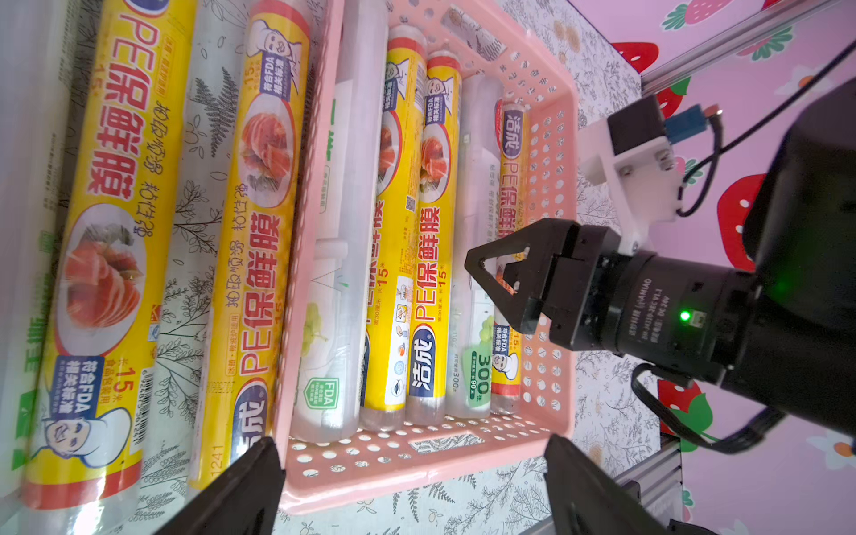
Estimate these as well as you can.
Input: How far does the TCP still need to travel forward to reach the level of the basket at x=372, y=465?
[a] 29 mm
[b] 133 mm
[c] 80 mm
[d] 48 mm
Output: [d] 48 mm
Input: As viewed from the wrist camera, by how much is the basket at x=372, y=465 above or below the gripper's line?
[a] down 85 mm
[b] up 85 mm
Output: [a] down 85 mm
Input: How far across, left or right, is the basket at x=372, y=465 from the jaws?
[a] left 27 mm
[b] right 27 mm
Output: [a] left 27 mm
